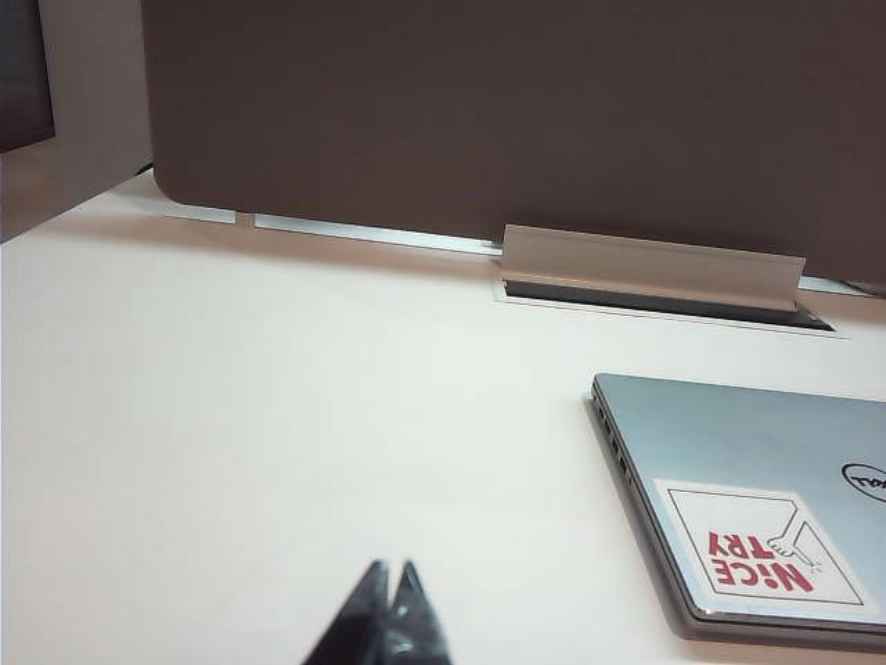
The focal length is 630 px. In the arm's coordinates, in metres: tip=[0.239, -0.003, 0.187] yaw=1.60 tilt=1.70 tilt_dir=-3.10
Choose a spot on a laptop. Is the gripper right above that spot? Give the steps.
Laptop: pixel (748, 473)
Where the gripper would land: below the picture
Offset right in the picture ~ 0.208 m
Offset up in the picture ~ 0.267 m
Picture right, in the arm's axes = (cos(yaw), sin(yaw)) = (cos(1.60), sin(1.60)) = (-0.029, 1.000)
Picture up, in the arm's axes = (-sin(yaw), cos(yaw)) = (-1.000, -0.029)
Move = offset right * picture right + offset up * picture up = 0.208 * (-0.029, 1.000) + 0.267 * (-1.000, -0.029) = (-0.273, 0.200) m
Goal = tip + move = (0.239, -0.003) + (-0.273, 0.200) = (-0.034, 0.197) m
Distance to move = sqrt((-0.273)**2 + 0.200**2) = 0.338 m
Lined up (within 0.02 m)? 0.338 >= 0.02, so no
